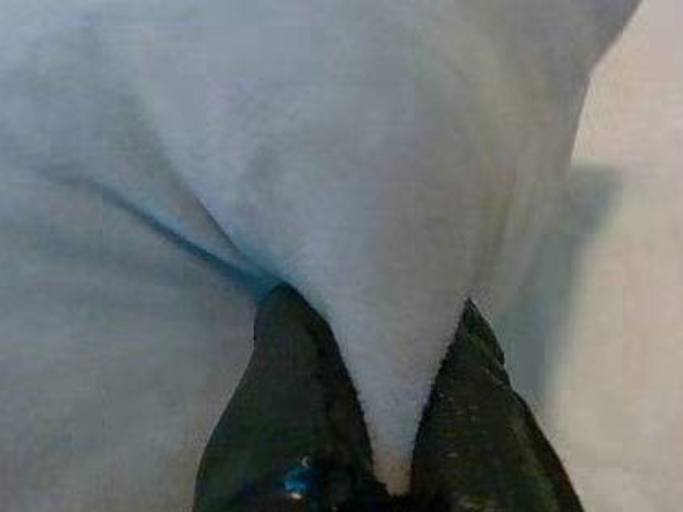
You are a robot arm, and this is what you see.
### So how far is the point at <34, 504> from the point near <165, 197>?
Roughly 1.9 in in a straight line.

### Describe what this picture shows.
A close-up of pale, soft-looking fabric being pinched between two dark gripper fingers, with a lighter cream surface at the right.

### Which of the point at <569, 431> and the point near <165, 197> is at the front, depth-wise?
It looks like the point near <165, 197> is nearer.

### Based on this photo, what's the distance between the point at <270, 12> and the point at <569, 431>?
They're about 9.2 in apart.

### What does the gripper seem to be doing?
Grasping a piece of cloth

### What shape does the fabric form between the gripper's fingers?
A narrow, downward-pointing wedge

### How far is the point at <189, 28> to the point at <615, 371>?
Looks like 10.0 in.

